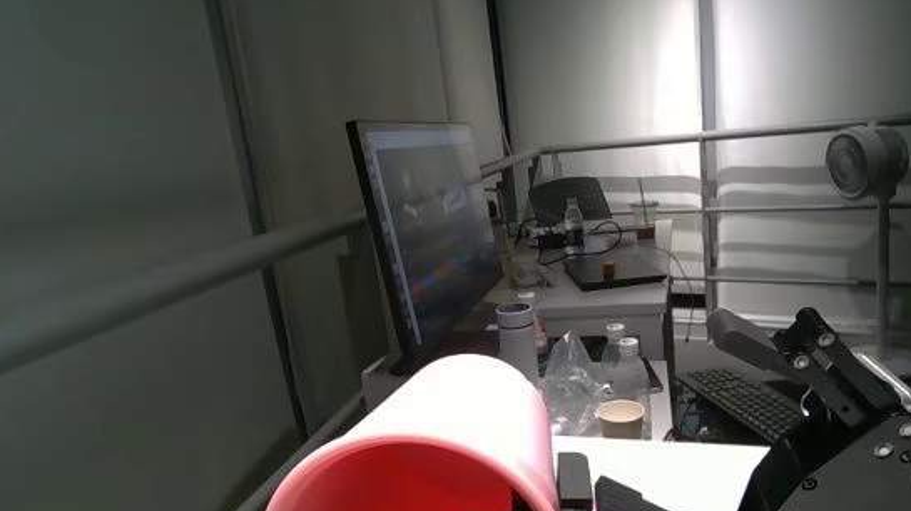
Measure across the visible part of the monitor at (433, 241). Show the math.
Physical size ≈ 35.2 cm
Edge pixels: (407, 123), (453, 327)
Size in the image = √((453 − 407)² + (327 − 123)²) = 209 px
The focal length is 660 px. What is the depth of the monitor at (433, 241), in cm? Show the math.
Distance from the camera = focal length × physical size / size in the image = 660 × 35.2 / 209 = 111.2 cm
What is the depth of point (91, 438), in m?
0.87
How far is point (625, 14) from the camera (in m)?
2.85
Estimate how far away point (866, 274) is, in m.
2.81
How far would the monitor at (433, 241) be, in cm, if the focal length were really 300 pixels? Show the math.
Distance from the camera = focal length × physical size / size in the image = 300 × 35.2 / 209 = 50.5 cm
